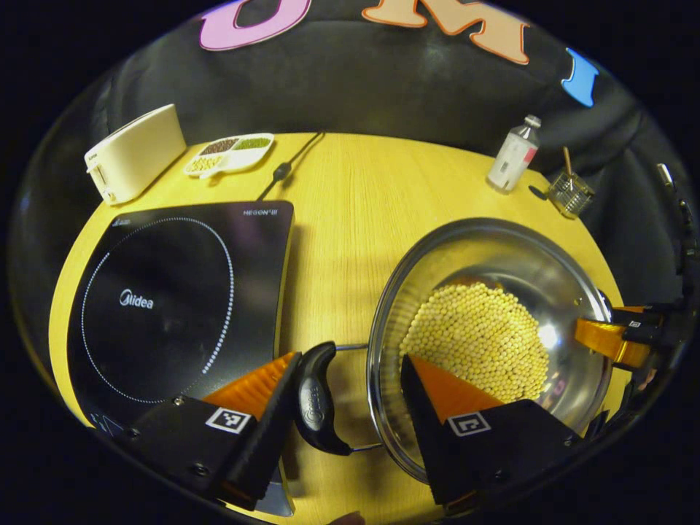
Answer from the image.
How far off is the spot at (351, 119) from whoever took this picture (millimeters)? Maybe 405 mm.
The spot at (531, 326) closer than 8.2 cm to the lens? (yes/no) no
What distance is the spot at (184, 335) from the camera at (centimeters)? Close to 13.0 cm.
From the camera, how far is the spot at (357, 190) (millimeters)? It's roughly 309 mm from the lens.
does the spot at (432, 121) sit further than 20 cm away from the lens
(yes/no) yes
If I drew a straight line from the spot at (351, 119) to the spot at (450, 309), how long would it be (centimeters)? Around 45.4 cm, point to point.
